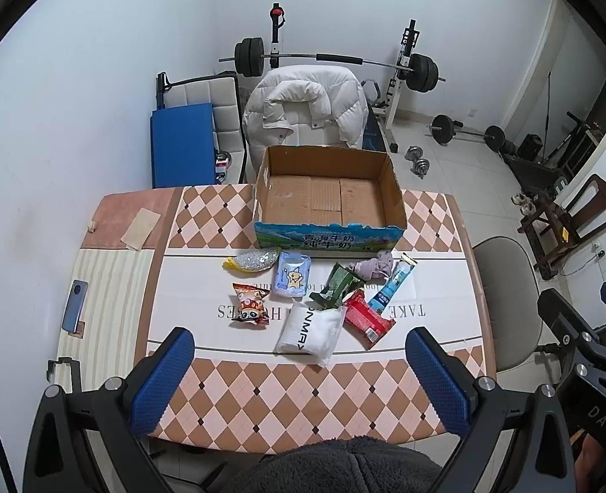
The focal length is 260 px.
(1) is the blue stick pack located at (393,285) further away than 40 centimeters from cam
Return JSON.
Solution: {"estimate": true}
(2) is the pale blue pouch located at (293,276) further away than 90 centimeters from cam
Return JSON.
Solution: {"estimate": false}
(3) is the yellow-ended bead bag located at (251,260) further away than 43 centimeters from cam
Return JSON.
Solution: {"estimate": true}
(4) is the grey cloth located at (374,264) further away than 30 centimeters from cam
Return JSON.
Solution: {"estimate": true}
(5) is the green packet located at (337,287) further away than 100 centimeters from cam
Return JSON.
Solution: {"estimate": false}
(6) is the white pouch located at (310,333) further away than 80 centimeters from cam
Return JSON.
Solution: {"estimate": false}
